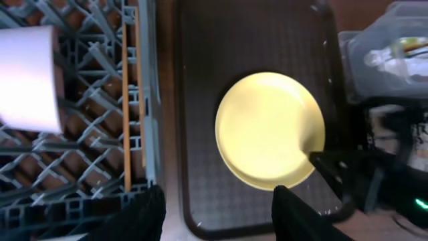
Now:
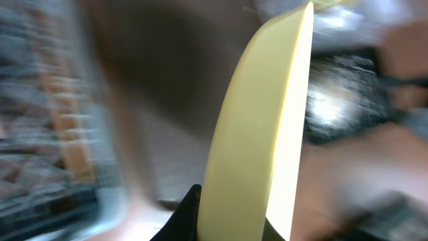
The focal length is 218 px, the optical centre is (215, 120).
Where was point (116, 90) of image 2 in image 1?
[170, 103]
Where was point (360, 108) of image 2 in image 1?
out of view
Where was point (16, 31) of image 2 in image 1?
[97, 35]
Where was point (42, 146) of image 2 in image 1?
[94, 144]
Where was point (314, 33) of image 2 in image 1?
[389, 74]
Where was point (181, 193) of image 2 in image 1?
[212, 221]
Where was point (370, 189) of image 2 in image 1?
out of view
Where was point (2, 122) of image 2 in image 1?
[68, 115]
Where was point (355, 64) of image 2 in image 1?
out of view
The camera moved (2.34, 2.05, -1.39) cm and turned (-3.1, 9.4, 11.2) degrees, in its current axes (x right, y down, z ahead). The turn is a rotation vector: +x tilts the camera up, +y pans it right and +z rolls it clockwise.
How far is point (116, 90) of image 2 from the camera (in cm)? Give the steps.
Match in image 1: (170, 103)
Lens distortion: small
Without the rotation = (170, 103) rotated by (3.1, -9.4, -11.2) degrees = (127, 103)
Shift in y = 103 - 90 = 13 px
Pixels from centre = 103 - 120 = -17 px
Depth = (focal length * move down - pixels from centre * move ahead) / shift = (218 * 2.05 - (-17) * (-1.39)) / 13 = (446.9 - 23.63) / 13 = 423.27 / 13 = 32.6 cm
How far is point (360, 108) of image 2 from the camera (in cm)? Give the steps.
Match in image 1: out of view, so can't triangulate
Depth ~ 49.4 cm
